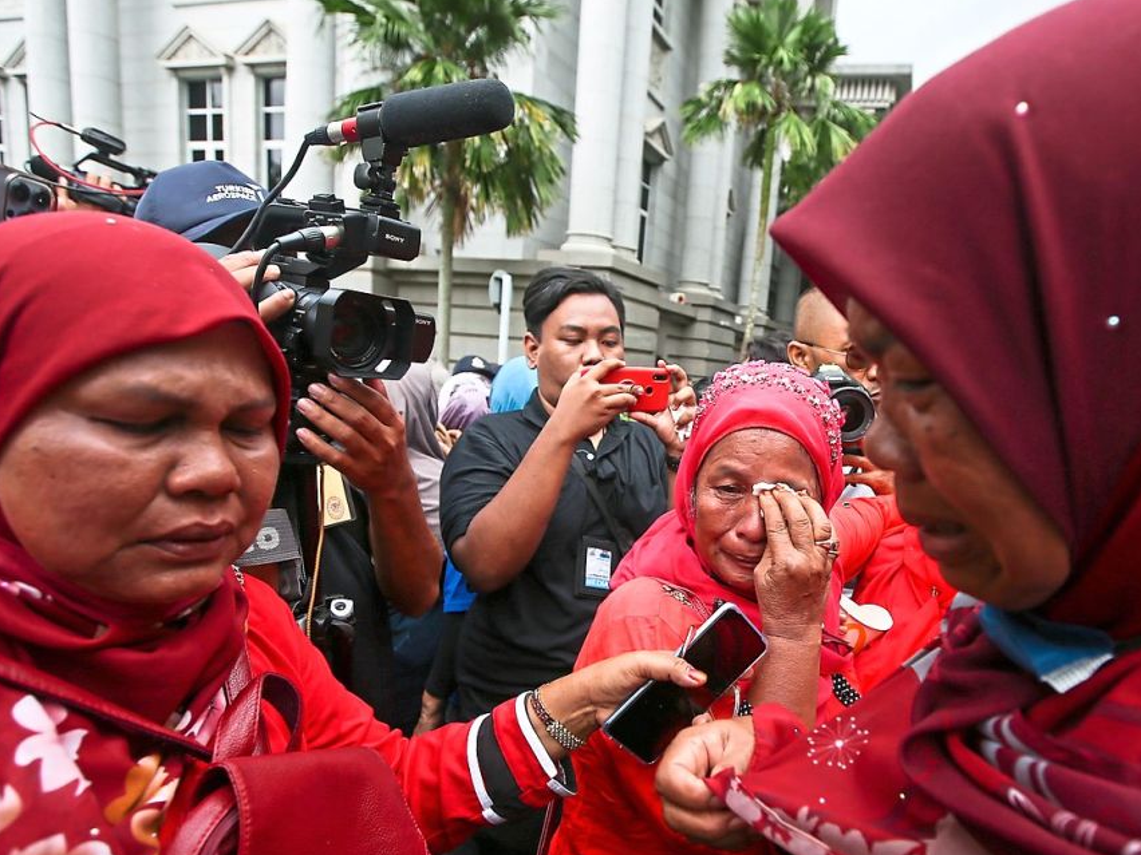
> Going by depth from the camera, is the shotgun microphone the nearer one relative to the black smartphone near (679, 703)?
Nope.
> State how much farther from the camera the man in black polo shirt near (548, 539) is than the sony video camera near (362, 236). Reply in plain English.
Looks like 33.1 cm.
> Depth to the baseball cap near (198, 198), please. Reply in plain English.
Close to 112.7 cm.
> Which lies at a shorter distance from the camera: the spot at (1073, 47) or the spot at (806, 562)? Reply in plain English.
It looks like the spot at (1073, 47) is nearer.
